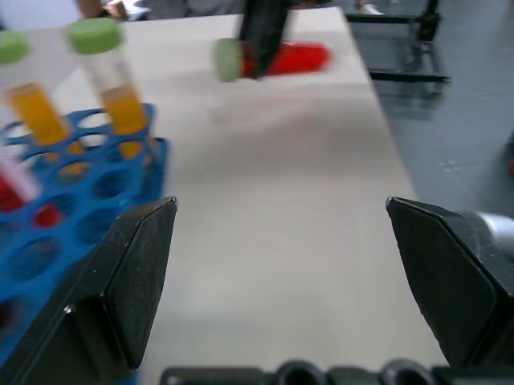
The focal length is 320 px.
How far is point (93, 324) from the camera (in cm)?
5.9
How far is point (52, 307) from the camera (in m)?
0.056
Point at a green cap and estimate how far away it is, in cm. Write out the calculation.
Position in the image: (91, 36)
Endpoints: (69, 40), (121, 31)
Apparent span = sqrt((121 - 69)^2 + (40 - 31)^2) = 53 px
Physical span ≈ 3.1 cm
Depth = focal length * physical span / apparent span = 320 * 3.1 / 53 = 18.7 cm
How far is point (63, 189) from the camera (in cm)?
20.3
